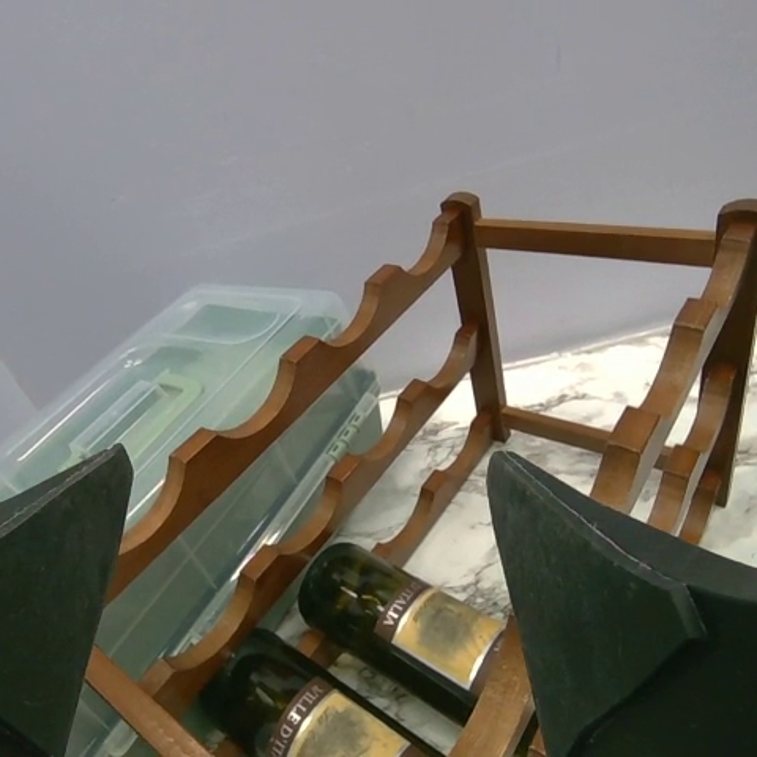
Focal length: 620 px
If the gripper's shell got scuffed by the black-and-gold label at (x=442, y=631), which side, right or left in the camera's view, would the scuff most likely be on? -> Right.
To get the dark wooden rack at (x=712, y=338) centred in the shot as soon as possible, should the camera turn left or right? -> Right.
